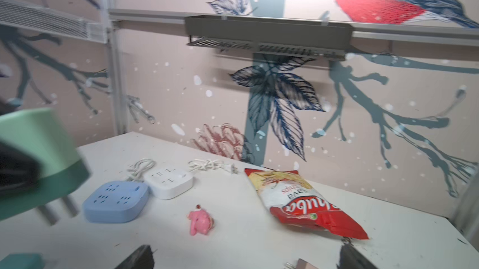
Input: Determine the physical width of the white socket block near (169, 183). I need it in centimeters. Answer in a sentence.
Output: The breadth of the white socket block near (169, 183) is about 9 centimeters.
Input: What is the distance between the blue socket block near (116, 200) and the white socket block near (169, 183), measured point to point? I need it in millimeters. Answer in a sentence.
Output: Between the blue socket block near (116, 200) and the white socket block near (169, 183), the distance is 107 millimeters.
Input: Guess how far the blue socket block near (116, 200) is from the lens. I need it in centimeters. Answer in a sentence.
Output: From where the picture was taken, the blue socket block near (116, 200) is about 37 centimeters away.
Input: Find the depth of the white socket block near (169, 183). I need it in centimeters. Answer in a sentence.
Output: The distance between the lens and the white socket block near (169, 183) is 45 centimeters.
